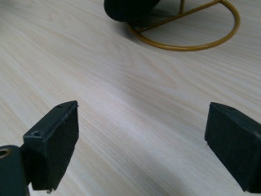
Q: Compare the depth of the point at x=34, y=77 and the point at x=231, y=157. Which is farther?
A: It's the point at x=34, y=77.
Q: Looking at this photo, is the point at x=20, y=70 farther from the camera than the point at x=181, y=185? (yes/no)
A: yes
Q: Which one is more distant from the lens: the point at x=171, y=95 or the point at x=65, y=52?
A: The point at x=65, y=52, it's more distant.
Q: the depth at the point at x=172, y=158?
A: The depth is 0.146 m.
Q: How far from the point at x=20, y=70 is the point at x=171, y=95?
A: I get 0.192 m.
Q: What is the true 3D distance from the point at x=231, y=157 to the point at x=181, y=185?
A: Straight line: 0.067 m.
